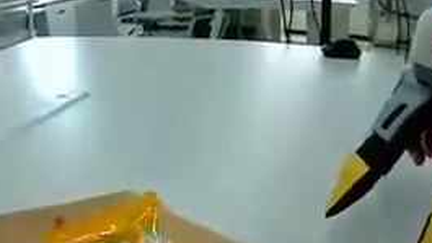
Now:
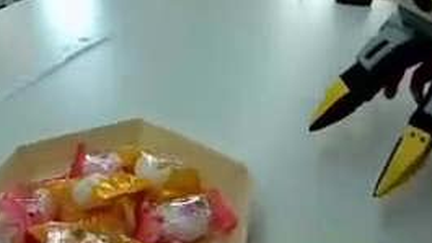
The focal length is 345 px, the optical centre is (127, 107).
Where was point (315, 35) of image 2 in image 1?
[302, 91]
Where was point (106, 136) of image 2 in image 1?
[88, 210]
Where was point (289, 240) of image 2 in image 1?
out of view
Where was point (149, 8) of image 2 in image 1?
[131, 65]
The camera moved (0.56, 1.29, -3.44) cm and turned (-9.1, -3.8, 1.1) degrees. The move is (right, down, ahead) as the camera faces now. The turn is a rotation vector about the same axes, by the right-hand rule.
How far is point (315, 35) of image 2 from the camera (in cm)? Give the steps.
In image 1: (302, 91)
Lens distortion: too large to triangulate
Estimated depth ~ 49.1 cm
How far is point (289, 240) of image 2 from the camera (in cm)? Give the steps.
In image 1: out of view, so can't triangulate
Estimated depth ~ 20.1 cm
